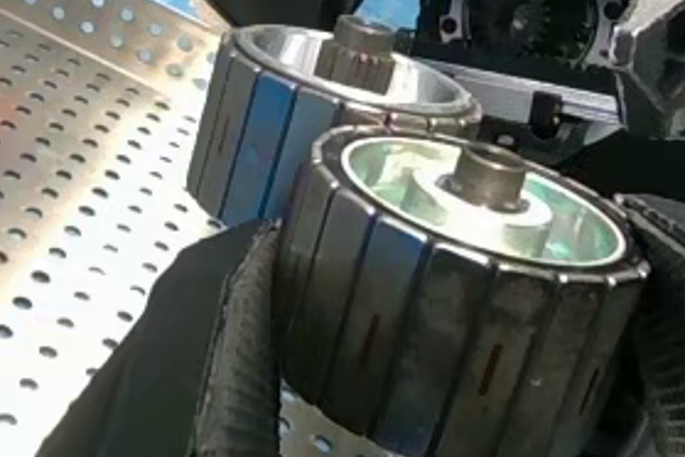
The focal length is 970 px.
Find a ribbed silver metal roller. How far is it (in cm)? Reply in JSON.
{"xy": [455, 298], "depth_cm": 8.0}
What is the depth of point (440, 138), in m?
0.109
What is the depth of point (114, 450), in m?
0.065
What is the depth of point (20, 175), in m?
0.365
